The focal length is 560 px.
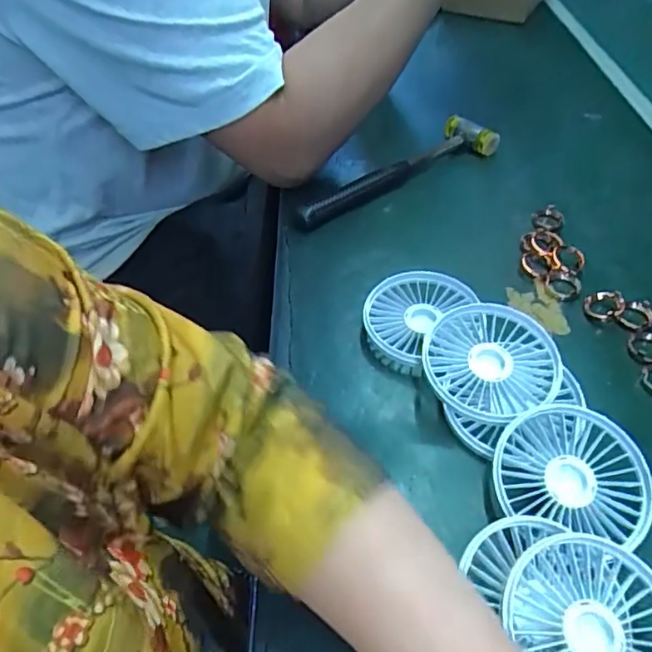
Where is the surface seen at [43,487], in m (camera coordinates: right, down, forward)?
(-0.096, 0.055, 0.190)

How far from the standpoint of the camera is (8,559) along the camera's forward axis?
163 millimetres

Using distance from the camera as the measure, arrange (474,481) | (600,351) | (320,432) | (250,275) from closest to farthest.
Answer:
(320,432)
(474,481)
(600,351)
(250,275)

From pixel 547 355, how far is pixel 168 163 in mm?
383

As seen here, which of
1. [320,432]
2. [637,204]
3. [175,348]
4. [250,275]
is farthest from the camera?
[250,275]

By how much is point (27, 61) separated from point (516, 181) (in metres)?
0.461

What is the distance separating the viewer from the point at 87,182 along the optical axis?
573 mm

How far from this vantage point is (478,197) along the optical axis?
57.0cm

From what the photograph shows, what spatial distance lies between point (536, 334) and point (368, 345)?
118 millimetres

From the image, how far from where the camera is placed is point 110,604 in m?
0.186

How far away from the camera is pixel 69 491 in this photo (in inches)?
7.82

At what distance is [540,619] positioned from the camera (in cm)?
27.0

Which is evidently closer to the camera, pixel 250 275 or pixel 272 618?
pixel 272 618

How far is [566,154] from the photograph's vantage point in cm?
61.4

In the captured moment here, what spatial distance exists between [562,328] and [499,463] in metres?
0.153

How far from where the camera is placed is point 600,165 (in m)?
0.595

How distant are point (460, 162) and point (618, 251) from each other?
0.188 metres

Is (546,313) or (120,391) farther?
(546,313)

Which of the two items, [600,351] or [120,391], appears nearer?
[120,391]

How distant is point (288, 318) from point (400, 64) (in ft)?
1.080

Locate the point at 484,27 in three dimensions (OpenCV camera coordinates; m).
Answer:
(0.234, -0.441, 0.828)

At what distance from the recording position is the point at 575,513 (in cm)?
31.7

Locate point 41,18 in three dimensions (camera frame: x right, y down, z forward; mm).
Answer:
(-215, -233, 425)
